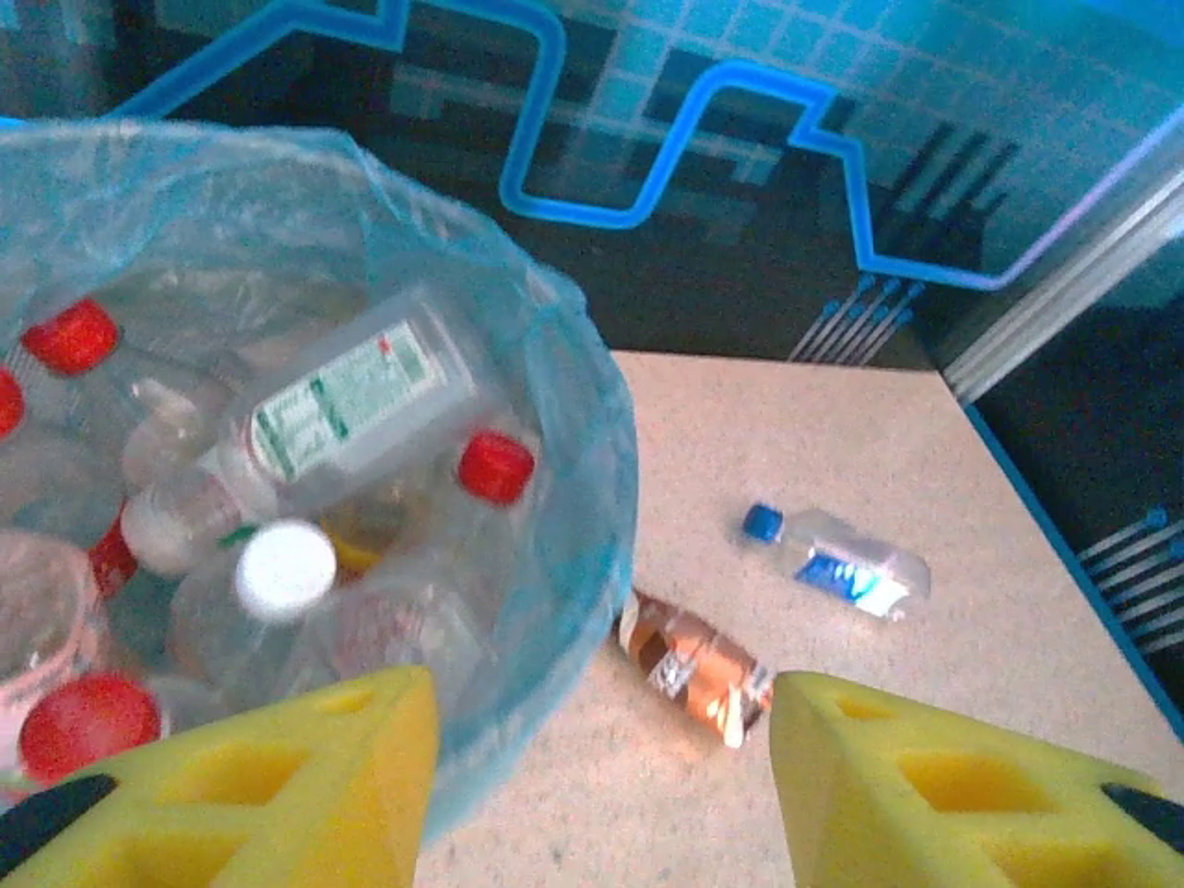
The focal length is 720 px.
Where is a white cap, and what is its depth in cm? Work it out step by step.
Location: (285, 572)
Edges: (246, 608), (323, 531)
Size in pixels = √((323 - 246)² + (608 - 531)²) = 109 px
Actual size ≈ 3.5 cm
Depth = focal length · actual size / size in pixels = 720 · 3.5 / 109 = 23.1 cm
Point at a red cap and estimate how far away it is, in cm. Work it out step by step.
Location: (76, 337)
Edges: (59, 314), (89, 369)
Size in pixels = √((89 - 59)² + (369 - 314)²) = 63 px
Actual size ≈ 2.3 cm
Depth = focal length · actual size / size in pixels = 720 · 2.3 / 63 = 26.3 cm
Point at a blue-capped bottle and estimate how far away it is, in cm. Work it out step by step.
Location: (824, 554)
Edges: (746, 516), (920, 598)
Size in pixels = √((920 - 746)² + (598 - 516)²) = 192 px
Actual size ≈ 16.2 cm
Depth = focal length · actual size / size in pixels = 720 · 16.2 / 192 = 60.8 cm
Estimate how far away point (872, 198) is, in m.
0.65
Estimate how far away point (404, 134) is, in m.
0.48
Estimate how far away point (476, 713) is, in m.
0.20
